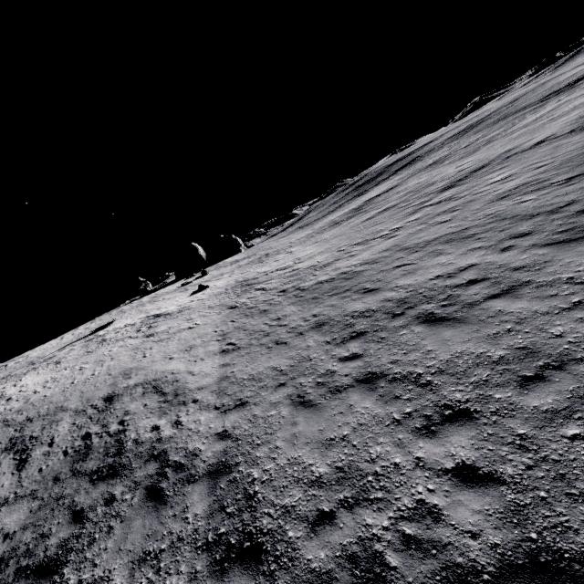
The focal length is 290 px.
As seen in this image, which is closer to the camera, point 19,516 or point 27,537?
point 27,537

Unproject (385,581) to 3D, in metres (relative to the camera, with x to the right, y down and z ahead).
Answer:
(1.16, 3.58, 3.61)

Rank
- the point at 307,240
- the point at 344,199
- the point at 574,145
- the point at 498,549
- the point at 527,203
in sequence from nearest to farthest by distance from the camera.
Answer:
the point at 498,549 < the point at 527,203 < the point at 574,145 < the point at 307,240 < the point at 344,199

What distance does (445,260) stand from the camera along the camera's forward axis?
10633 mm

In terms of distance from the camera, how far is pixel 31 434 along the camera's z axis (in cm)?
1274

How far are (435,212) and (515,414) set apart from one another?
50.4 ft

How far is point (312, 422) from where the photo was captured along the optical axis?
6.63m

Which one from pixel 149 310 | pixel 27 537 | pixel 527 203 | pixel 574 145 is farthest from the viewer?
pixel 149 310

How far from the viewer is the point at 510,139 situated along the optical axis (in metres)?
25.5

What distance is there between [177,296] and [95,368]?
72.4ft

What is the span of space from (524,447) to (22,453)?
16.4 meters

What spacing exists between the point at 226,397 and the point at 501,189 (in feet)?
52.9

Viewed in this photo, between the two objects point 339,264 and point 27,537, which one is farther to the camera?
point 339,264

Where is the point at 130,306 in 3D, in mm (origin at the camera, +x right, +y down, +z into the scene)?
(-27058, 2363, 48781)

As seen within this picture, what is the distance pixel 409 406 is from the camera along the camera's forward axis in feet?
18.8

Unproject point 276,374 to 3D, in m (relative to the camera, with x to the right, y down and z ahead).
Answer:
(-0.48, 2.61, 9.22)

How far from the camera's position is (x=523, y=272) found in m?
7.65

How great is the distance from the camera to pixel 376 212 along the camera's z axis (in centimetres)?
3002

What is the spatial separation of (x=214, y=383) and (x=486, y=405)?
8524 millimetres

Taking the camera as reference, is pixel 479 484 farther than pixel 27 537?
No

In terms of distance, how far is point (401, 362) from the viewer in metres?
6.93

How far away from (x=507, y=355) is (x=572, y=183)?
32.0 feet

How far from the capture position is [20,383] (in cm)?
2014
